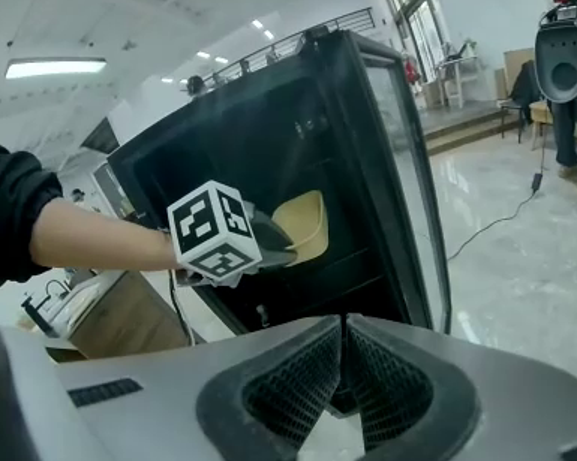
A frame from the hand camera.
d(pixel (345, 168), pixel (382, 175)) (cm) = 7.0
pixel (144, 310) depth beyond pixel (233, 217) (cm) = 78.5
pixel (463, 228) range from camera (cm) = 117.9
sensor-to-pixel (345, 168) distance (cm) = 33.9
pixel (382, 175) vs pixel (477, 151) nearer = pixel (382, 175)
